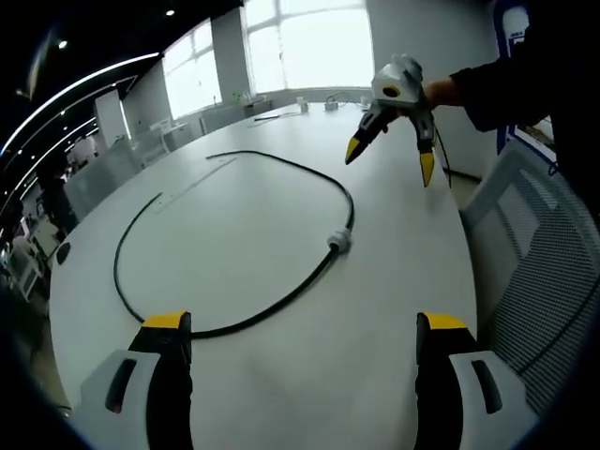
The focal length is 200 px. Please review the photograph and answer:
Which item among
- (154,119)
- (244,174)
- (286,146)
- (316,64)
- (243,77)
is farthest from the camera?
(154,119)

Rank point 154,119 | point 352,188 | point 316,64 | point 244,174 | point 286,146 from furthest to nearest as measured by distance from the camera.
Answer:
point 154,119 → point 316,64 → point 286,146 → point 244,174 → point 352,188

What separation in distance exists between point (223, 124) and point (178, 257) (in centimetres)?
305.7

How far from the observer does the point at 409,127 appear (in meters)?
0.752

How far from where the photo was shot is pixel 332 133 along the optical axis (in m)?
0.659

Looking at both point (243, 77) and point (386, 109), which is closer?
point (386, 109)

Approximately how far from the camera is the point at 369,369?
12.7cm

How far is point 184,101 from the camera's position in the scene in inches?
115.17

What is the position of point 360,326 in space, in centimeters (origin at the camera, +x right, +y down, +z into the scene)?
(5.2, 9.2, 16.0)

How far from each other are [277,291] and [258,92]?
121.74 inches

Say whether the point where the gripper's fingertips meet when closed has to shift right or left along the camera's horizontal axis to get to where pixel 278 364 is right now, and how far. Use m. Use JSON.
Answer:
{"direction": "left", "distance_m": 0.025}

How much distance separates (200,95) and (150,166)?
10.242 feet

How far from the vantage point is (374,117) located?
286 millimetres

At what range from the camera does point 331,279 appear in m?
0.205

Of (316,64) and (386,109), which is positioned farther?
(316,64)

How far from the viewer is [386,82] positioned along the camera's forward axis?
0.205m

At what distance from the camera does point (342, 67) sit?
5.841 ft

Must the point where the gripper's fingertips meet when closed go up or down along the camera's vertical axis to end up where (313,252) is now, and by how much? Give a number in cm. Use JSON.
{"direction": "up", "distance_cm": 2.7}

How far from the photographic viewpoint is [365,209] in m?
0.293

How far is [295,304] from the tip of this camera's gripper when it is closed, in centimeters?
7.4

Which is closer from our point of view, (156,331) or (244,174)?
(156,331)

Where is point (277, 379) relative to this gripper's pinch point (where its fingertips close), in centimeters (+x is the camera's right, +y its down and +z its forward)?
(-2.5, 6.9, 1.3)

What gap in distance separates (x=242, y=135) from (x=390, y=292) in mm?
881

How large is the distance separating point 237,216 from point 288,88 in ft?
8.735

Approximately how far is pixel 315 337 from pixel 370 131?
0.315 meters

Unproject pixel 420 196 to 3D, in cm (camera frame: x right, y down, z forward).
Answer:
(21.0, -5.4, 30.8)

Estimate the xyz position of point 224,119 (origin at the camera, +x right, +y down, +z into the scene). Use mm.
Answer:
(-1216, -1652, 2559)
